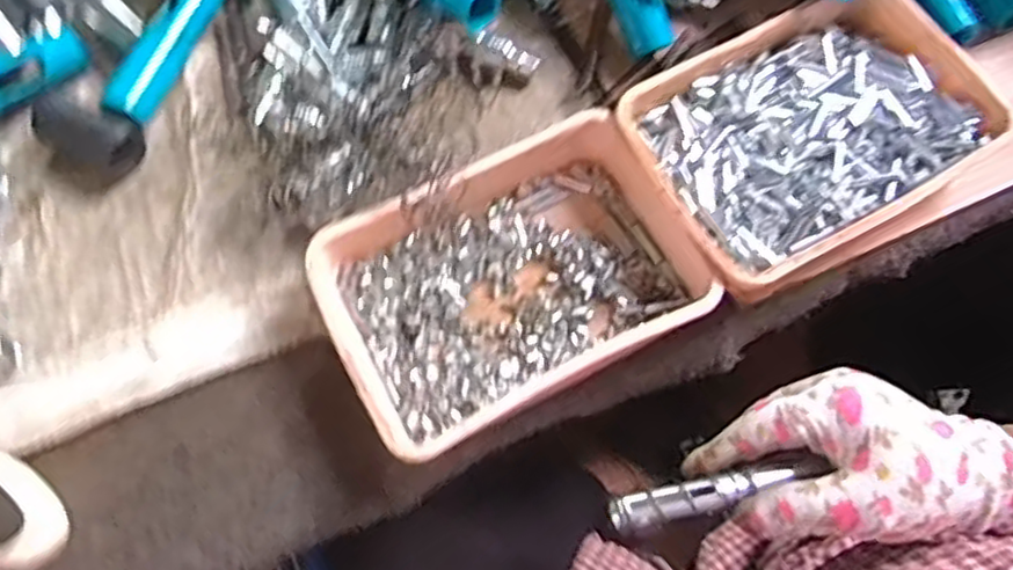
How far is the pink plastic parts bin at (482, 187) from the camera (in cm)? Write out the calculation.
Edges: (347, 374), (674, 202)
Actual size ~ 20.9 cm
Size in pixels = sqrt((674 - 347)**2 + (374 - 202)**2) = 369 px
Focal length ~ 790 px
Depth = focal length * actual size / size in pixels = 790 * 20.9 / 369 = 44.7 cm
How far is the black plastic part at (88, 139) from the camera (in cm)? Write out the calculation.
Edges: (30, 116), (144, 156)
Actual size ~ 7.7 cm
Size in pixels = sqrt((144 - 30)**2 + (156 - 116)**2) = 121 px
Depth = focal length * actual size / size in pixels = 790 * 7.7 / 121 = 50.3 cm
